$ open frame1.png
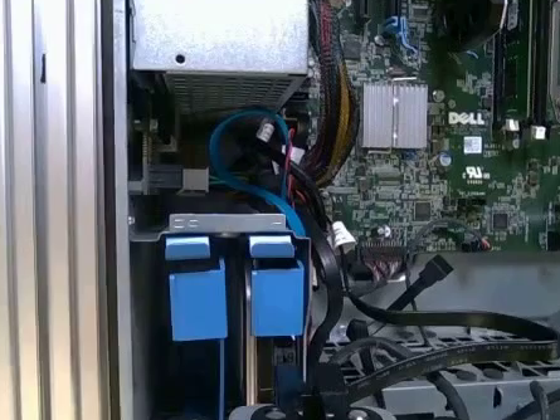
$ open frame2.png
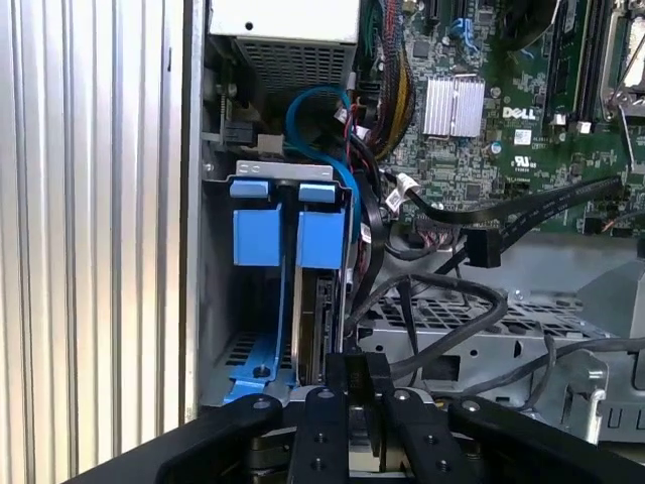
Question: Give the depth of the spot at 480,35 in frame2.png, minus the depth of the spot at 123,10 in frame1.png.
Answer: 0.13 m

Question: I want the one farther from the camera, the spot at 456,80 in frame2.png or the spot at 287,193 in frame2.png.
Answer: The spot at 456,80 in frame2.png

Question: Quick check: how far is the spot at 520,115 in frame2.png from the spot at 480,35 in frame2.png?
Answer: ~0.07 m

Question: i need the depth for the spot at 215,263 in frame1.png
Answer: ~0.19 m

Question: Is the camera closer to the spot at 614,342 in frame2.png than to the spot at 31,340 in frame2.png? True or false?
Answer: True

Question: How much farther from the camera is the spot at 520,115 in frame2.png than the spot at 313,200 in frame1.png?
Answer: 0.06 m

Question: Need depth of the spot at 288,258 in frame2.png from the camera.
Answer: ~0.20 m

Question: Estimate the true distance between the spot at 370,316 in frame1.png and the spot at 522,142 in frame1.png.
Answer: ~0.16 m

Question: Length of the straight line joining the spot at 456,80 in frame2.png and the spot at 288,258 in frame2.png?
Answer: ~0.20 m

